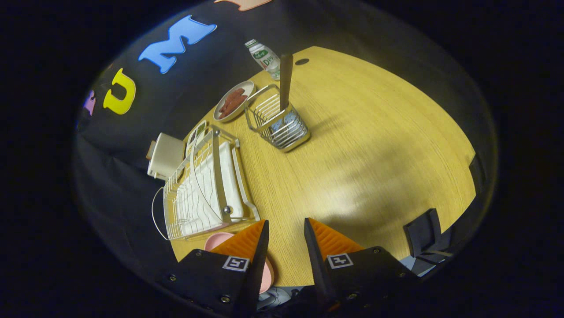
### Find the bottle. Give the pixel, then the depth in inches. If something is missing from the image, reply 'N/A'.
(264, 57), 11 inches

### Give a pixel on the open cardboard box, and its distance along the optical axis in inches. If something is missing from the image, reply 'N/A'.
N/A

